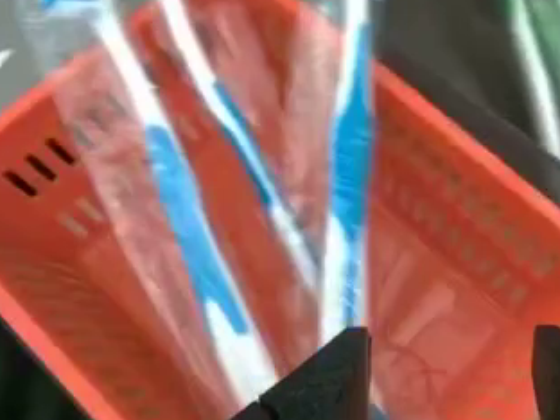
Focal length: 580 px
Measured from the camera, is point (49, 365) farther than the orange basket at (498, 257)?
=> Nope.
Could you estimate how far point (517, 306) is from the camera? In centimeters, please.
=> 17.2 cm.
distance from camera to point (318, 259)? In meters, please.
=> 0.159 m.
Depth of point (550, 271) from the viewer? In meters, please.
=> 0.149 m.
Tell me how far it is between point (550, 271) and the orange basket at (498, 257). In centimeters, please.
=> 1.9 cm.
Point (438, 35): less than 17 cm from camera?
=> Nope.
